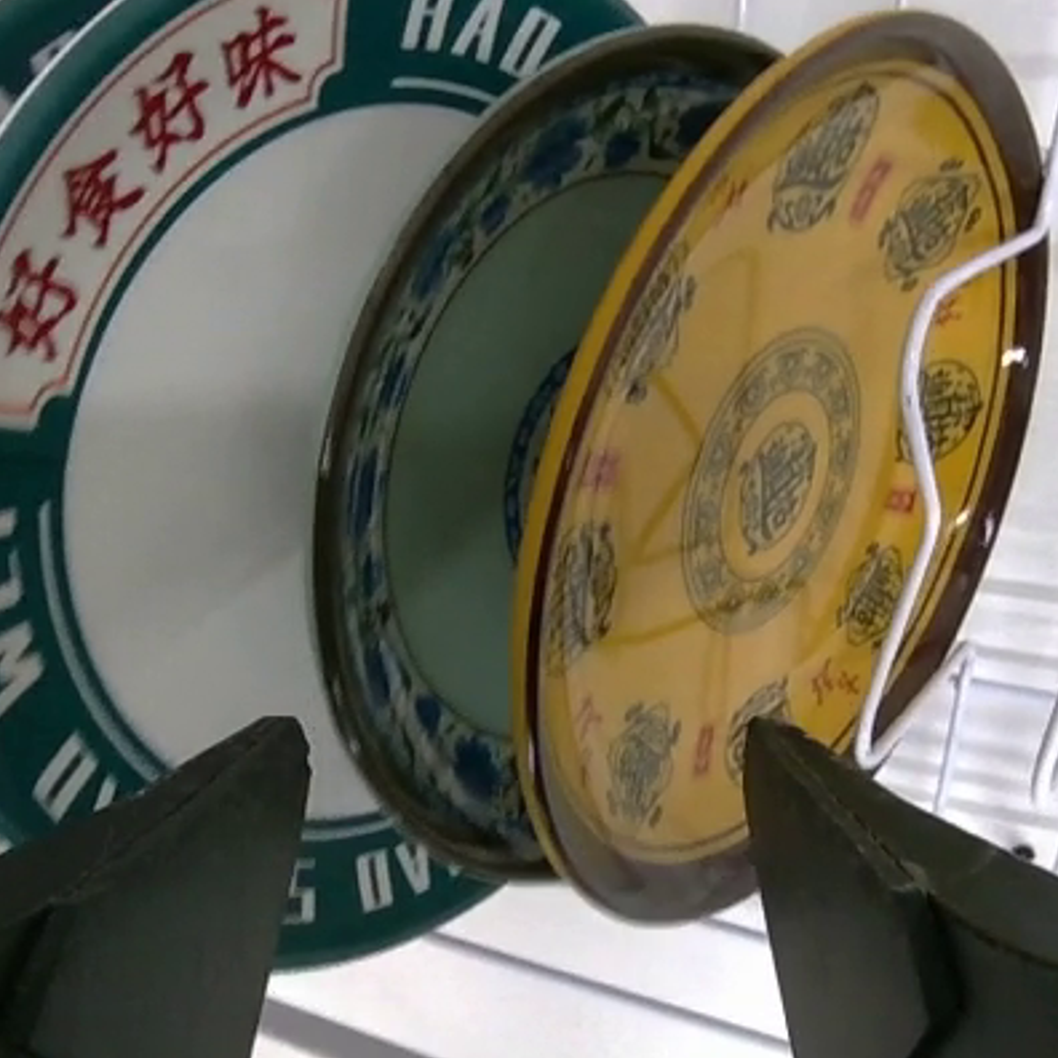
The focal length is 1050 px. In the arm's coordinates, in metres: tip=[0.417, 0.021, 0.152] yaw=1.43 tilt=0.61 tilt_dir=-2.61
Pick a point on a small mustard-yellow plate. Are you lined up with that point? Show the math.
Small mustard-yellow plate: pixel (725, 516)
Where the gripper would land if lowered straight down: (750, 484)
Offset right in the picture ≈ 0.016 m (measured in the arm's xy plane; from this camera angle, the point appears left of the landing spot)
Offset up in the picture ≈ 0.019 m (measured in the arm's xy plane; from this camera angle, the point appears below the landing spot)
Picture right, in the arm's axes = (cos(yaw), sin(yaw)) = (cos(1.43), sin(1.43)) = (0.140, 0.990)
Picture up, in the arm's axes = (-sin(yaw), cos(yaw)) = (-0.990, 0.140)
Move = offset right × picture right + offset up × picture up = 0.016 × (0.140, 0.990) + 0.019 × (-0.990, 0.140) = (-0.017, 0.018) m
Target = tip + move = (0.417, 0.021) + (-0.017, 0.018) = (0.400, 0.039) m
Distance to move = √((-0.017)² + 0.018²) = 0.025 m
Lined up (within 0.02 m)? 0.025 ≥ 0.02, so no
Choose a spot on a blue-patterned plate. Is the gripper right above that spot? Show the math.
Blue-patterned plate: pixel (487, 289)
Where the gripper would land if lowered straight down: (750, 484)
Offset right in the picture ≈ -0.018 m
Offset up in the picture ≈ 0.057 m
Picture right, in the arm's axes = (cos(yaw), sin(yaw)) = (cos(1.43), sin(1.43)) = (0.140, 0.990)
Picture up, in the arm's axes = (-sin(yaw), cos(yaw)) = (-0.990, 0.140)
Move = offset right × picture right + offset up × picture up = -0.018 × (0.140, 0.990) + 0.057 × (-0.990, 0.140) = (-0.059, -0.010) m
Target = tip + move = (0.417, 0.021) + (-0.059, -0.010) = (0.358, 0.011) m
Distance to move = √((-0.059)² + (-0.010)²) = 0.060 m
Lined up (within 0.02 m)? 0.060 ≥ 0.02, so no
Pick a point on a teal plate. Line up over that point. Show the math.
Teal plate: pixel (156, 255)
Where the gripper would land if lowered straight down: (750, 484)
Offset right in the picture ≈ -0.053 m
Offset up in the picture ≈ 0.064 m
Picture right, in the arm's axes = (cos(yaw), sin(yaw)) = (cos(1.43), sin(1.43)) = (0.140, 0.990)
Picture up, in the arm's axes = (-sin(yaw), cos(yaw)) = (-0.990, 0.140)
Move = offset right × picture right + offset up × picture up = -0.053 × (0.140, 0.990) + 0.064 × (-0.990, 0.140) = (-0.071, -0.044) m
Target = tip + move = (0.417, 0.021) + (-0.071, -0.044) = (0.346, -0.023) m
Distance to move = √((-0.071)² + (-0.044)²) = 0.084 m
Lined up before moving (within 0.02 m)? 0.084 ≥ 0.02, so no
